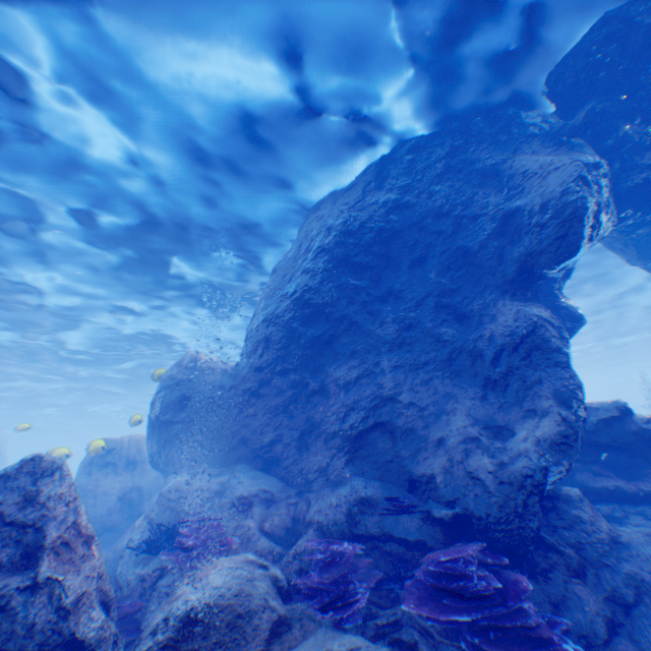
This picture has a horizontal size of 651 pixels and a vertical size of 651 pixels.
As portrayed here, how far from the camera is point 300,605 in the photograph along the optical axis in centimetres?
490

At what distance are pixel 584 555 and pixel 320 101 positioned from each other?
35.5ft

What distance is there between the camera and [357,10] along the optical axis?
6426 mm

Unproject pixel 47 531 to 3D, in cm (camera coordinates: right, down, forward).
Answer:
(-396, 293, 463)

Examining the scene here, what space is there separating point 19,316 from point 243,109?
1623 centimetres

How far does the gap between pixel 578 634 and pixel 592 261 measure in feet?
56.5

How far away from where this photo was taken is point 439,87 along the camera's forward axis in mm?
7941

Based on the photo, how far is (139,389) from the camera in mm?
30578

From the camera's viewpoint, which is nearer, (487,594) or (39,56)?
(487,594)

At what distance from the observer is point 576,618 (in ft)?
16.1

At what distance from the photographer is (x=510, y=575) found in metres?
4.69

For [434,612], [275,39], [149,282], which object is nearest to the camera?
[434,612]

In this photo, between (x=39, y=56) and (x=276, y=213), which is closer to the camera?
(x=39, y=56)

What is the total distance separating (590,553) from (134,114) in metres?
13.1

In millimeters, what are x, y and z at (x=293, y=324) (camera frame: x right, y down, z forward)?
(-894, -14, 9078)

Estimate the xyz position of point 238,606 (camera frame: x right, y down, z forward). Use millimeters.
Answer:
(-1172, 3790, 4387)

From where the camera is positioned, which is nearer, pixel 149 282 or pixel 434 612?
pixel 434 612

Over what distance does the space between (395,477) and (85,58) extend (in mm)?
10983

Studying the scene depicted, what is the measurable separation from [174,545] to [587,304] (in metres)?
26.3

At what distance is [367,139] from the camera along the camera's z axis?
9.04 m

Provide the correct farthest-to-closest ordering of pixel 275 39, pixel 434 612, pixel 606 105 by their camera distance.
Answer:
1. pixel 606 105
2. pixel 275 39
3. pixel 434 612

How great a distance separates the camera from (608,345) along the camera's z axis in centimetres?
3228

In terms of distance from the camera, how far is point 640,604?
514 centimetres
